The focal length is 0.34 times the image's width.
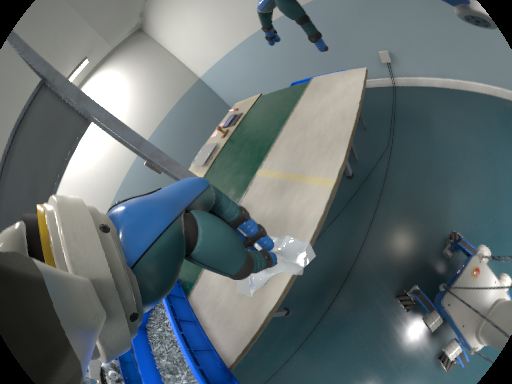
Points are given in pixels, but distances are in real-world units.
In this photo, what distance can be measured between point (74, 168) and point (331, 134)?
3.270 metres

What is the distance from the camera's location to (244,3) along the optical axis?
1102 millimetres

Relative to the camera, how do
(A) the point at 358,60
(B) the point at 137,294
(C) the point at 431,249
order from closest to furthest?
(B) the point at 137,294 → (C) the point at 431,249 → (A) the point at 358,60

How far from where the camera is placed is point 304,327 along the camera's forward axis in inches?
32.82

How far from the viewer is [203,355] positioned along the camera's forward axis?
0.984 feet

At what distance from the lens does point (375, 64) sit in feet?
3.759

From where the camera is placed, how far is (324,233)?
43.47 inches

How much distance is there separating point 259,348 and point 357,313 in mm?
715

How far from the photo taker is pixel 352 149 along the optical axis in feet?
3.577

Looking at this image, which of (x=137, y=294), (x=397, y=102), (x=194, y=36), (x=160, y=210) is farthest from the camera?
(x=194, y=36)

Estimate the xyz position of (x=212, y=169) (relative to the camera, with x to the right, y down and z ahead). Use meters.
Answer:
(-0.228, -0.118, 0.900)

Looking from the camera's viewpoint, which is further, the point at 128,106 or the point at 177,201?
the point at 128,106

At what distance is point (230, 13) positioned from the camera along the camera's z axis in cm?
127.6

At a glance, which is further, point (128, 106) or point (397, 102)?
point (128, 106)

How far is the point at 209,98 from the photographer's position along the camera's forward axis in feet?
9.695

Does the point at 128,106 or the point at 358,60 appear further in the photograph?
the point at 128,106

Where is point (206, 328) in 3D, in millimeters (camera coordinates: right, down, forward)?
(-147, 407, 401)

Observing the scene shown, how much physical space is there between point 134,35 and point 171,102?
164.1cm

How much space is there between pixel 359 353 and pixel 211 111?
3.740m

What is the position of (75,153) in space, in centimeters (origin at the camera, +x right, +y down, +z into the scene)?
(-278.1, -59.3, 164.7)

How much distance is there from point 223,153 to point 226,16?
6.336 ft

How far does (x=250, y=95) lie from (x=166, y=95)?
146.0cm

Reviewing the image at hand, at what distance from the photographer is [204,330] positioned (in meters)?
0.401
